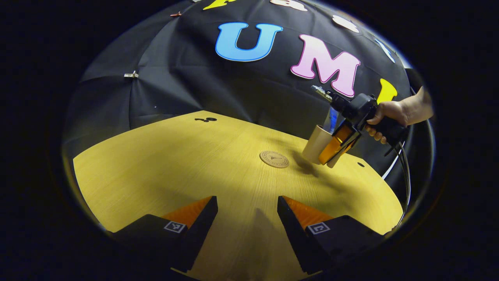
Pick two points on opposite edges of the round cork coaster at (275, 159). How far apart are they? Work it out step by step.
True size: about 9.2 cm
Opposite edges: (259, 154), (289, 164)
Size in pixels = sqrt((289 - 259)^2 + (164 - 154)^2) = 32 px
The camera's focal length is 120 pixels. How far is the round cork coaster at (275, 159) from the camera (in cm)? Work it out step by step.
Depth = focal length * true size / size in pixels = 120 * 9.2 / 32 = 34.5 cm
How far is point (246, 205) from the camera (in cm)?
17.5
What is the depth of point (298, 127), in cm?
62.9
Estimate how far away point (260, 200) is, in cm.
19.2
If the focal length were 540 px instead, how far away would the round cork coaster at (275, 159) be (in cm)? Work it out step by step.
Depth = focal length * true size / size in pixels = 540 * 9.2 / 32 = 155.2 cm
